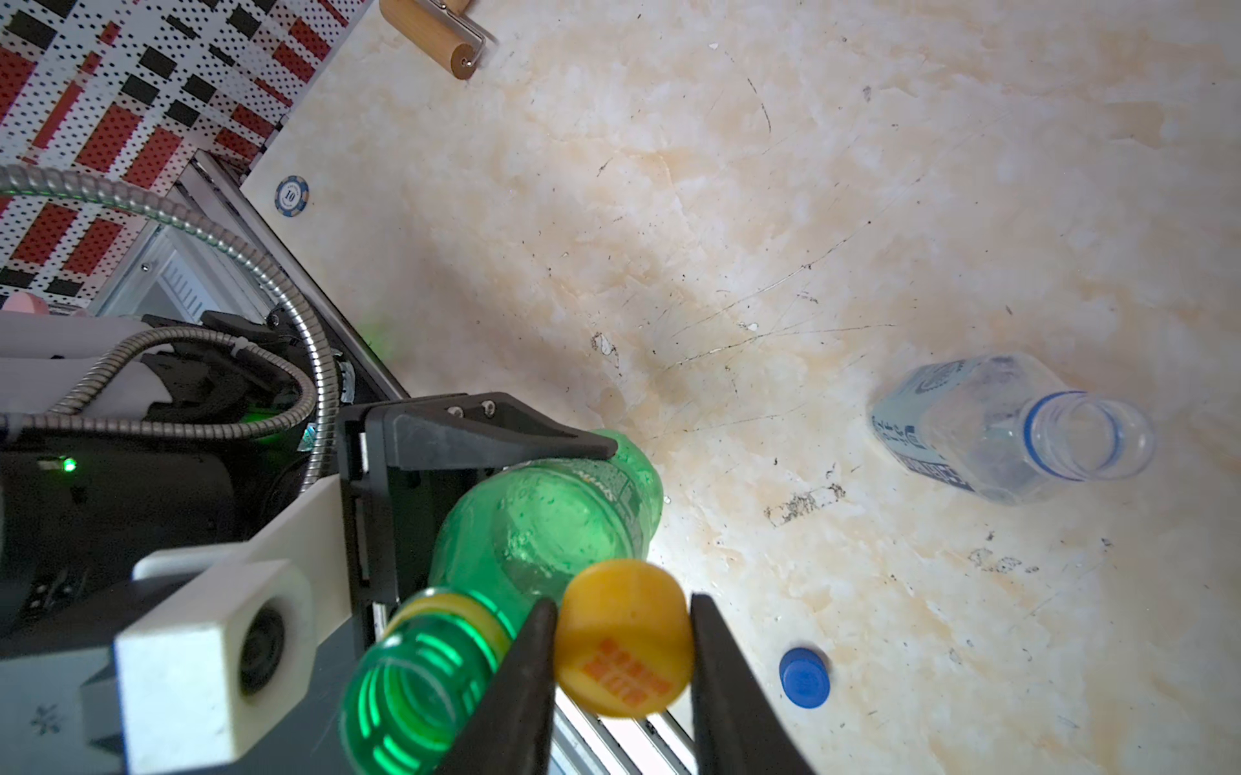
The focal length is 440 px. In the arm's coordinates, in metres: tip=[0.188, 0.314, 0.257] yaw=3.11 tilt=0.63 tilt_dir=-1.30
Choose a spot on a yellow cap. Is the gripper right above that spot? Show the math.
Yellow cap: pixel (624, 648)
Spot straight below the gripper: (627, 629)
Gap right in the picture: about 0.002 m
Gap up in the picture: about 0.002 m
Picture right, in the arm's axes = (cos(yaw), sin(yaw)) = (cos(3.11), sin(3.11)) = (-1.000, 0.032)
Picture up, in the arm's axes = (-sin(yaw), cos(yaw)) = (-0.032, -1.000)
Move = gap right * picture right + gap up * picture up = 0.002 * (-1.000, 0.032) + 0.002 * (-0.032, -1.000) = (-0.002, -0.002) m
Target = tip + move = (0.188, 0.314) + (-0.002, -0.002) = (0.186, 0.312) m
Distance to move = sqrt((-0.002)^2 + (-0.002)^2) = 0.003 m
Lined up (within 0.02 m)? 0.003 < 0.02, so yes
